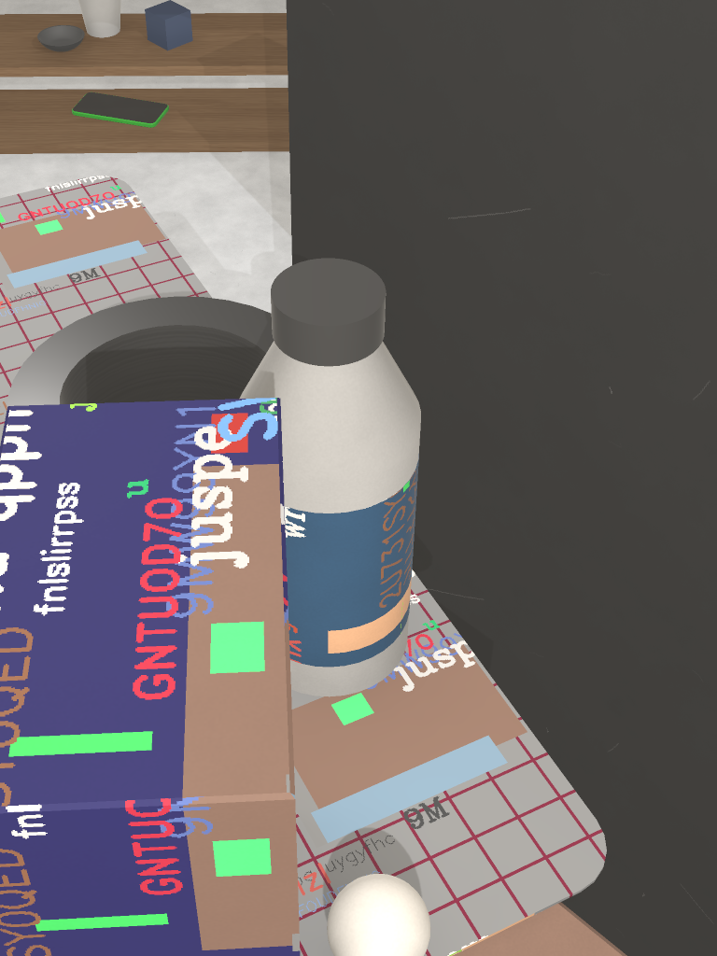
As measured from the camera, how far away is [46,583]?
0.812 ft

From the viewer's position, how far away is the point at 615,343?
0.739 metres

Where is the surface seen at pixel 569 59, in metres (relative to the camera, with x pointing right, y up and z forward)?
(0.104, 0.206, 0.665)

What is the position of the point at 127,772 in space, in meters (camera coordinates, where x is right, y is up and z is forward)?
(-0.037, -0.048, 0.218)

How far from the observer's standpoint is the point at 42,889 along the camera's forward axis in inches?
9.04

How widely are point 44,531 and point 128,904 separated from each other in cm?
7.0

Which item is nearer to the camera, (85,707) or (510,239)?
(85,707)

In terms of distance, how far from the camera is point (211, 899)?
0.236m

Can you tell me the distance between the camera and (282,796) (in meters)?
0.216

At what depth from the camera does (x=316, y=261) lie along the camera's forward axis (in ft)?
1.182

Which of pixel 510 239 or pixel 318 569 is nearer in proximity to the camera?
pixel 318 569

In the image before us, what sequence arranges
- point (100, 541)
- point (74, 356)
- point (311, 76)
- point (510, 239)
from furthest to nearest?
point (311, 76), point (510, 239), point (74, 356), point (100, 541)

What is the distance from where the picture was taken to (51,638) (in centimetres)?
23.8

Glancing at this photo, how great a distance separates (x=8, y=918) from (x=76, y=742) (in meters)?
0.039

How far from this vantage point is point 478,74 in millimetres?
712

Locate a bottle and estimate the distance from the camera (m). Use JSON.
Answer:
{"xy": [342, 474], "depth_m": 0.361}

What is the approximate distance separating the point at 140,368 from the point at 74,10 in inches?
95.28

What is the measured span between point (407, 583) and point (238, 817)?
201 mm
